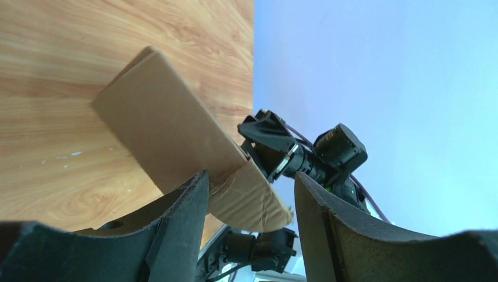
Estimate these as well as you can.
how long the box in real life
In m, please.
0.120
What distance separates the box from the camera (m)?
0.141
